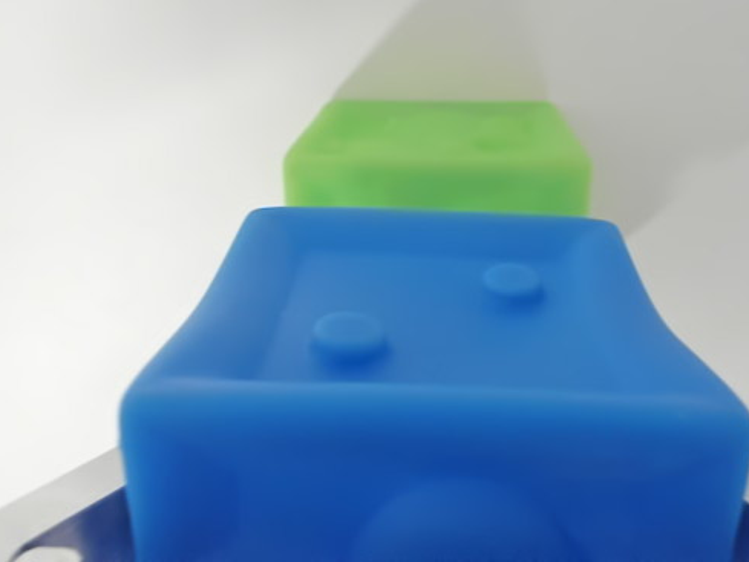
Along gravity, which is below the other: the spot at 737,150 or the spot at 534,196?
spot at 737,150
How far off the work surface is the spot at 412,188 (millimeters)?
51
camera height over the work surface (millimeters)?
180
